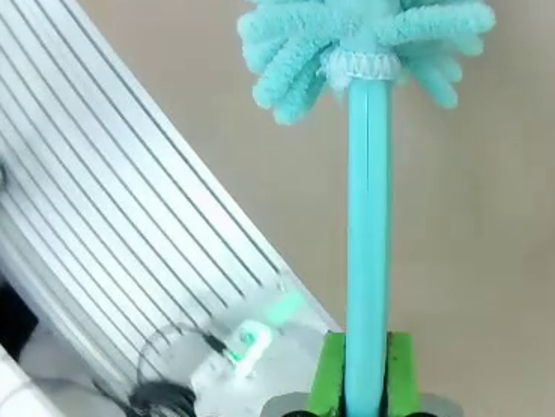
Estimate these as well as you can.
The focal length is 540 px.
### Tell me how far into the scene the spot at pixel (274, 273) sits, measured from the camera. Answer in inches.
Its depth is about 24 inches.

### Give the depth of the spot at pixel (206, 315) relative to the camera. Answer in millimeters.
The depth is 669 millimeters.

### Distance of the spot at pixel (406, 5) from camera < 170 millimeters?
yep

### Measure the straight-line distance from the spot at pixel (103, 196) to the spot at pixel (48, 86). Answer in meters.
The distance is about 0.15 meters.

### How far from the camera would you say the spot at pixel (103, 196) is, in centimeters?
I'd estimate 65 centimeters.

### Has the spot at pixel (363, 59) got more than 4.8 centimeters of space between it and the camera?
yep

